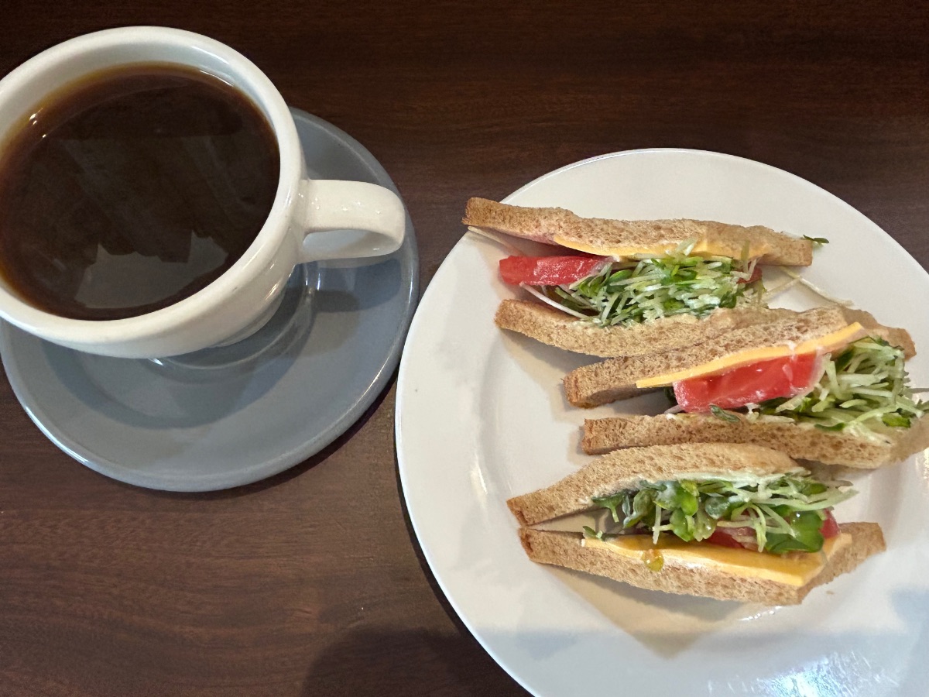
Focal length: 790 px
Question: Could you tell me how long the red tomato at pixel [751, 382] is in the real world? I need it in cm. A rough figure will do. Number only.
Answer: 5

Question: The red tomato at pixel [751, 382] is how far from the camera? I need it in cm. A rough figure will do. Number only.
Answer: 29

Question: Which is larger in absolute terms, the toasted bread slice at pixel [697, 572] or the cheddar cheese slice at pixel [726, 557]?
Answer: toasted bread slice

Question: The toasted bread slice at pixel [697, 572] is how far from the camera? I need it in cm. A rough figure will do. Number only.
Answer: 28

